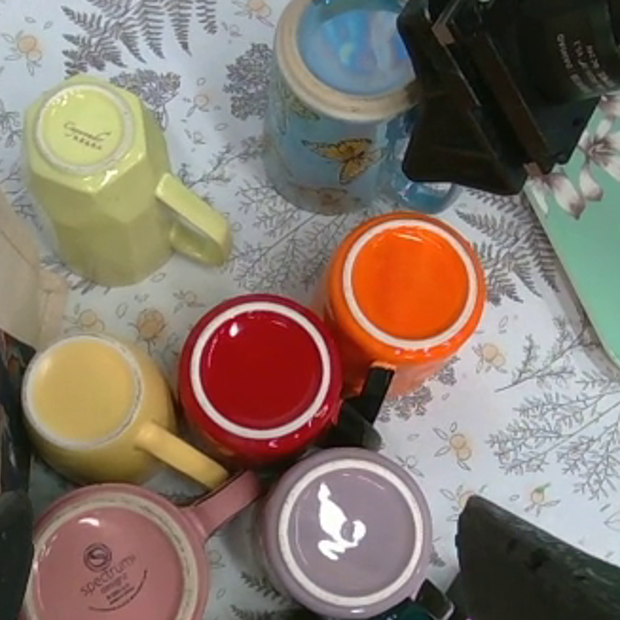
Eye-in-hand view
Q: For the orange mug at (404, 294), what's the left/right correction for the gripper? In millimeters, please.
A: right 81
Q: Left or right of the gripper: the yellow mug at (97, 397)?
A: left
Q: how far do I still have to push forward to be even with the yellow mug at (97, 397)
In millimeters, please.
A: 147
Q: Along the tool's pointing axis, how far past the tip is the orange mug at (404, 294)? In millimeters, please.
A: 212
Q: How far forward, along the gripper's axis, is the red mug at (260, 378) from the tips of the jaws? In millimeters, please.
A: 170
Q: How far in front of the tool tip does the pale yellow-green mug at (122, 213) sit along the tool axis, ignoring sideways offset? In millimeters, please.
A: 240
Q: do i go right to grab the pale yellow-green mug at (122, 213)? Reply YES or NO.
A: NO
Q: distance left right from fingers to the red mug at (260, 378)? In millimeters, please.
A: right 6
